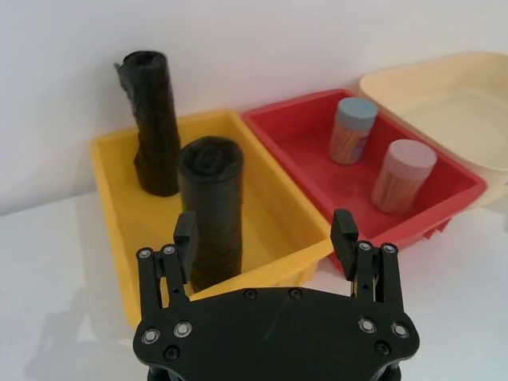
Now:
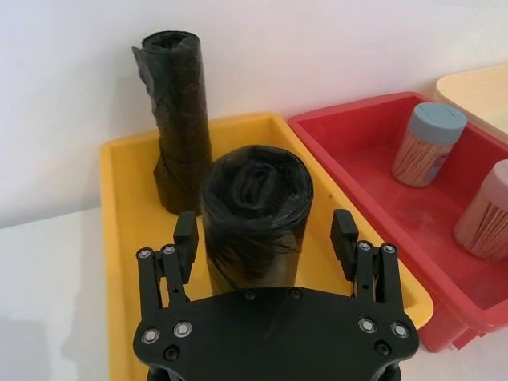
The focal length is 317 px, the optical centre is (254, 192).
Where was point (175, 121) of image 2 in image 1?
[151, 120]
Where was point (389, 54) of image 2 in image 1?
[319, 59]
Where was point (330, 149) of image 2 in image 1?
[278, 137]
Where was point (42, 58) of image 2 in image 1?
[42, 73]
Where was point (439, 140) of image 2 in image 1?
[358, 127]
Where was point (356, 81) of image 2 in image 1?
[294, 81]
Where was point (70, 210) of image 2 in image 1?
[62, 196]
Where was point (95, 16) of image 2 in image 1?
[84, 40]
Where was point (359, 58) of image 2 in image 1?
[295, 64]
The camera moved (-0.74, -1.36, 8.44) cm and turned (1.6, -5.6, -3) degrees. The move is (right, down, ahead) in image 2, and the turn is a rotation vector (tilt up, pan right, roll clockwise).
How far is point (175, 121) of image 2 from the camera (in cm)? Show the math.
In image 1: (151, 120)
Lens distortion: small
Without the rotation = (151, 120) rotated by (-1.6, 5.6, 3) degrees = (188, 127)
Parallax in x = 188 - 175 = 13 px
Pixels from centre = 188 - 254 = -66 px
Depth = (focal length * move right - pixels from centre * move ahead) / parallax = (317 * (-0.74) - (-66) * 8.44) / 13 = (-234.58 - (-557.04)) / 13 = 322.46 / 13 = 24.8 cm
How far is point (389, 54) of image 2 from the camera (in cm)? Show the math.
In image 1: (319, 59)
Lens distortion: small
Without the rotation = (319, 59) rotated by (-1.6, 5.6, 3) degrees = (358, 70)
Parallax in x = 358 - 389 = -31 px
Pixels from centre = 358 - 254 = 104 px
Depth = (focal length * move right - pixels from centre * move ahead) / parallax = (317 * (-0.74) - 104 * 8.44) / (-31) = (-234.58 - 877.76) / (-31) = -1112.34 / (-31) = 35.9 cm
